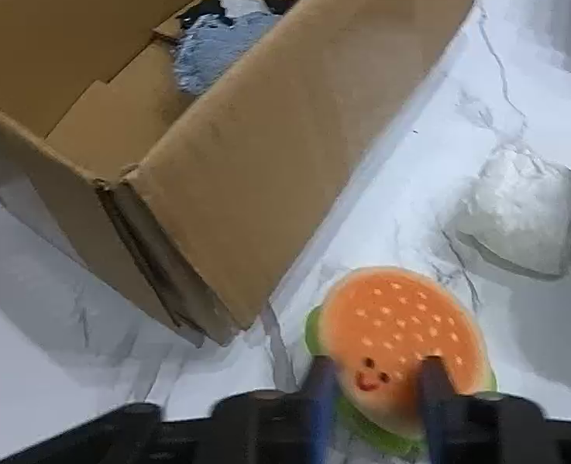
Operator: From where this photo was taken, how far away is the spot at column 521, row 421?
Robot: 0.086 m
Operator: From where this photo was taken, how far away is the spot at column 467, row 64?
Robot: 0.270 m
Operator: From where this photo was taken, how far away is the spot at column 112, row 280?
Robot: 0.189 m
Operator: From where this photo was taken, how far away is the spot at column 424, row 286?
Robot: 0.138 m
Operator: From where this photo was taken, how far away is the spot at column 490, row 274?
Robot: 0.204 m
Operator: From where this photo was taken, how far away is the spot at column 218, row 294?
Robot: 0.165 m
